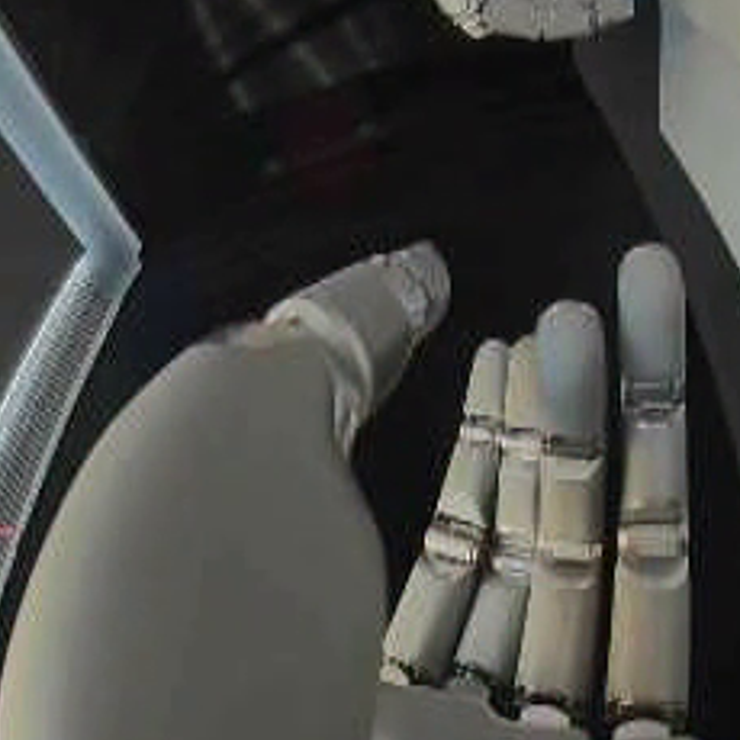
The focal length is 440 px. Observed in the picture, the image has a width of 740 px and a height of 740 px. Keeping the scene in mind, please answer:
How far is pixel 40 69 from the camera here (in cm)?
129.4

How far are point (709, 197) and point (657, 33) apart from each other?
12.4 centimetres

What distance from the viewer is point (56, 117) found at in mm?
1367

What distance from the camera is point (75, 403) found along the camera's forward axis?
1182 millimetres

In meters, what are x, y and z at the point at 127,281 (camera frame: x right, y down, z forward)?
(-0.888, -0.277, 1.462)

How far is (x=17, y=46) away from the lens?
1.198 m

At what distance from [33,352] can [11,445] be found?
23.7 centimetres

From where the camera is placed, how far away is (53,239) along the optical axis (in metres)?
1.248

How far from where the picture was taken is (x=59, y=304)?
1195mm

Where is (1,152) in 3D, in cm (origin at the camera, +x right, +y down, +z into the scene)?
(-124.1, -63.0, 112.5)

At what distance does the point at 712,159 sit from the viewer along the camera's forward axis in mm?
259

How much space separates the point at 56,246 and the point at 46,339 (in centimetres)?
30.3

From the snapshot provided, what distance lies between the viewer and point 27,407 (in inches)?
40.82

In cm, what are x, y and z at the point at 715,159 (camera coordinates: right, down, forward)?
(25.4, -13.0, 25.4)

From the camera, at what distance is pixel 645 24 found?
1.033 feet
